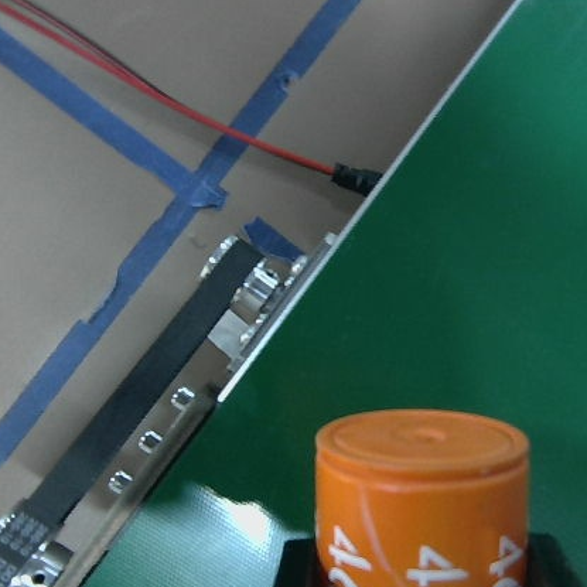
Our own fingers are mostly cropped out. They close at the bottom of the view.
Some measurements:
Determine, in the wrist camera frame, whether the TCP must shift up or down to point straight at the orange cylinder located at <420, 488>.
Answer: Up.
